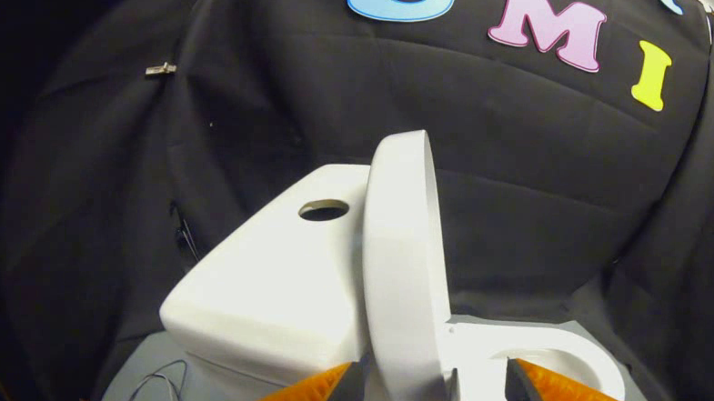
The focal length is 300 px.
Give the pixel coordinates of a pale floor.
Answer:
(130,371)

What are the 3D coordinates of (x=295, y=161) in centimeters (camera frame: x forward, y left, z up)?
(82.4, 17.7, 12.8)

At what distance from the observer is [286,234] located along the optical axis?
23.3cm

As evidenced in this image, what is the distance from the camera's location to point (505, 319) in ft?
3.27

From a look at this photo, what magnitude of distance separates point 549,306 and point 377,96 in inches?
44.51

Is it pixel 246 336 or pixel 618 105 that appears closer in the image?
pixel 246 336

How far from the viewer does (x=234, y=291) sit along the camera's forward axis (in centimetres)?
16.6

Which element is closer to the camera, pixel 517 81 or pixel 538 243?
pixel 517 81

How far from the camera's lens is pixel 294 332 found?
5.38 inches

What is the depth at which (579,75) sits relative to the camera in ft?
1.98

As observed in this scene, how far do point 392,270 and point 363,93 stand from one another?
2.202 feet

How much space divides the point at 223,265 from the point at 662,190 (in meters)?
1.32

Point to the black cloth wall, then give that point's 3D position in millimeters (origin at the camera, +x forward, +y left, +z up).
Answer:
(538, 207), at (786, -543, -10)

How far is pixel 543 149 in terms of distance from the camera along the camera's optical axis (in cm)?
71.0

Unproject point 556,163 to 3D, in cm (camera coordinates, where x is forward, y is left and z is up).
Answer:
(71.9, -55.8, 14.8)

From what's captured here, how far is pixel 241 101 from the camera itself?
75.4 centimetres

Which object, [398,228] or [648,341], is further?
[648,341]

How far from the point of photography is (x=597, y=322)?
2.809ft

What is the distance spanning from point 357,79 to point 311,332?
706 millimetres
